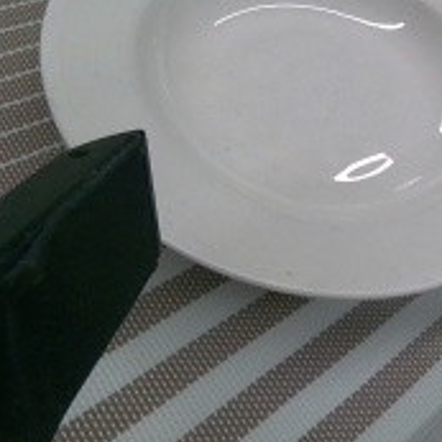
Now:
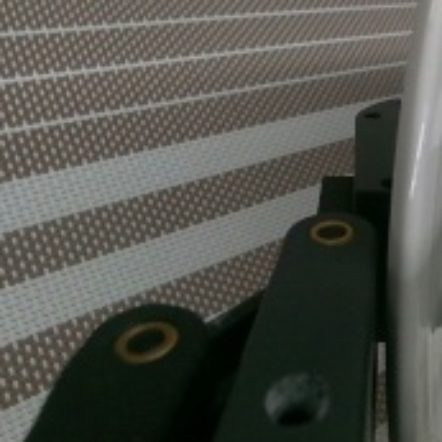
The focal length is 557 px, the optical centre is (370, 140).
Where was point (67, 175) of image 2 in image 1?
hidden
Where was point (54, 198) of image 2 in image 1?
hidden
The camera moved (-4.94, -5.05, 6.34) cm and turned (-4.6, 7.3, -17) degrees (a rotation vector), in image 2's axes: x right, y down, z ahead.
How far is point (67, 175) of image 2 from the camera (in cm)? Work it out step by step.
In image 1: hidden, so can't triangulate
Estimated depth ~ 13.1 cm
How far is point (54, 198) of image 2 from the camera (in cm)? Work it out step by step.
In image 1: hidden, so can't triangulate
Estimated depth ~ 12.8 cm
